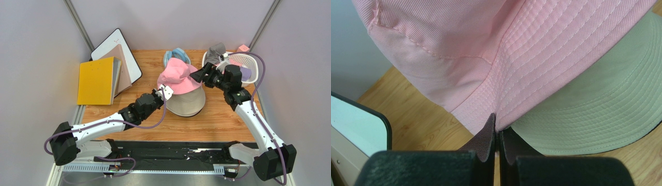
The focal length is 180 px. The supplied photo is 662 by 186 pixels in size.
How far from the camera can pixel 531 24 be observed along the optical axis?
13.2cm

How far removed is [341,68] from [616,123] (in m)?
0.66

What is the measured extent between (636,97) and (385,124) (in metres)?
0.32

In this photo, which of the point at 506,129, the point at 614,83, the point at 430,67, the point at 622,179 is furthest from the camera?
the point at 614,83

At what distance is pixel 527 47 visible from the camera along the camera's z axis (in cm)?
12.8

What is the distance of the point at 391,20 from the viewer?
117 mm

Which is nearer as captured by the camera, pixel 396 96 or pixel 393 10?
pixel 393 10

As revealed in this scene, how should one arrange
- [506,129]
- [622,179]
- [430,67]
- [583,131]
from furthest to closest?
1. [583,131]
2. [430,67]
3. [506,129]
4. [622,179]

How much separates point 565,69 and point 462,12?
0.257 feet

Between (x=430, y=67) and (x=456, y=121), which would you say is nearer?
(x=430, y=67)

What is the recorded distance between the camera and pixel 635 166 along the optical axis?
10.20 inches

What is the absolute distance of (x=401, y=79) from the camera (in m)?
0.55

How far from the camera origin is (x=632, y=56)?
164 millimetres

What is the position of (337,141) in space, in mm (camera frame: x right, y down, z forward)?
(-277, 84, 316)

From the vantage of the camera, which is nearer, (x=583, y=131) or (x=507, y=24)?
(x=507, y=24)

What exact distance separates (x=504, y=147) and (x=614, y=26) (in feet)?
0.28

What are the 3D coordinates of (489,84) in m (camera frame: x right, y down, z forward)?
(-0.006, -0.007, 0.153)

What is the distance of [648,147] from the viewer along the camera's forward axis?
262mm

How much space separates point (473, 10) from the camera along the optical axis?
0.423 feet

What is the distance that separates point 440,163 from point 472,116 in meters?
0.13

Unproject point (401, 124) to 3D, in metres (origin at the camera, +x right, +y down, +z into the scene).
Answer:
(-0.248, 0.084, 0.473)

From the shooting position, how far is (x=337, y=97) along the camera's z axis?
12.53 inches

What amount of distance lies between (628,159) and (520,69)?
25.8 centimetres
